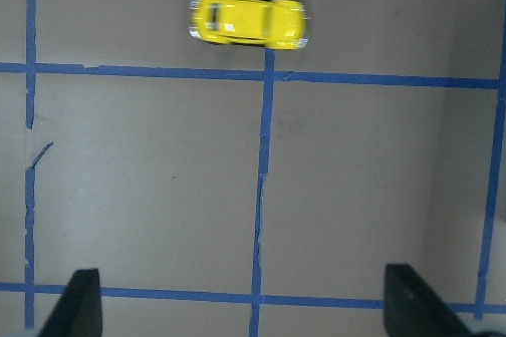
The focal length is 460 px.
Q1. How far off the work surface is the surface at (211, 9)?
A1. Its height is 1.5 centimeters.

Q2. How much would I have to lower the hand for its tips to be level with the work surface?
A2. I'd estimate 32.6 centimeters.

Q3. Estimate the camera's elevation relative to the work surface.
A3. It's 47.9 centimeters up.

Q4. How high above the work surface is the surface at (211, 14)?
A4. Its height is 1.7 centimeters.

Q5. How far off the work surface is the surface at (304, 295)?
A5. Its height is 0.0 centimeters.

